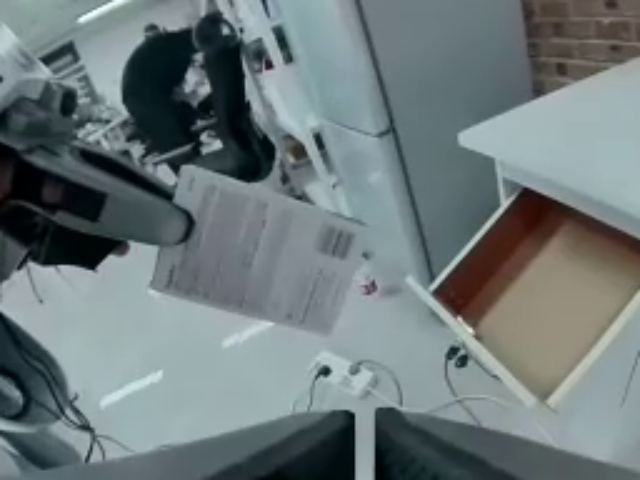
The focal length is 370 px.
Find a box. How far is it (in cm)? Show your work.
Location: (261, 258)
Edge pixels: (191, 233), (358, 278)
Apparent size = √((358 - 191)² + (278 - 233)²) = 173 px
Actual size ≈ 11.6 cm
Distance = focal length × actual size / apparent size = 370 × 11.6 / 173 = 24.8 cm
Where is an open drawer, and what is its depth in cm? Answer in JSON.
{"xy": [556, 293], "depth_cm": 62.9}
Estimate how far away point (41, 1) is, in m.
3.594
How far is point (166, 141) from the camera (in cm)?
280.7
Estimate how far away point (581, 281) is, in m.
0.611
